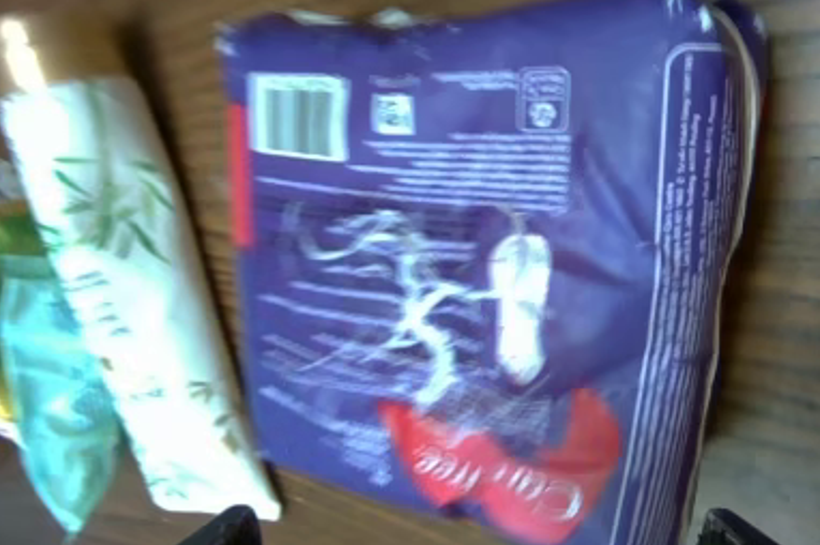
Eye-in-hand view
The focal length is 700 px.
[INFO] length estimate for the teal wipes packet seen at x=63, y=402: 111 millimetres
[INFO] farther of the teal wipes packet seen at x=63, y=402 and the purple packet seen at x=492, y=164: the teal wipes packet
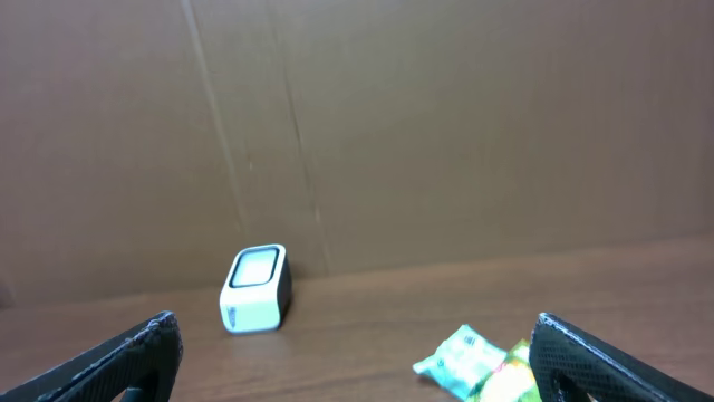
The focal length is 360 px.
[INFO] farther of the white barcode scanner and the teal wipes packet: the white barcode scanner
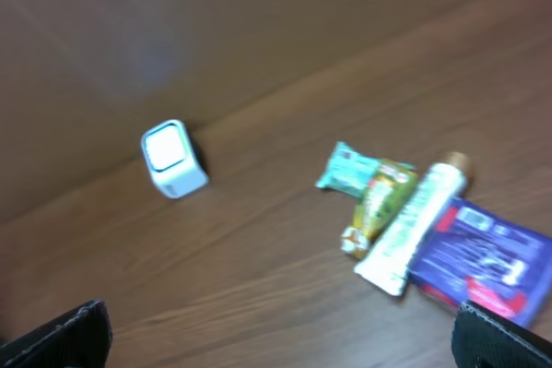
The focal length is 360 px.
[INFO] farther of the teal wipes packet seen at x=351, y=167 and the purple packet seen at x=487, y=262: the teal wipes packet
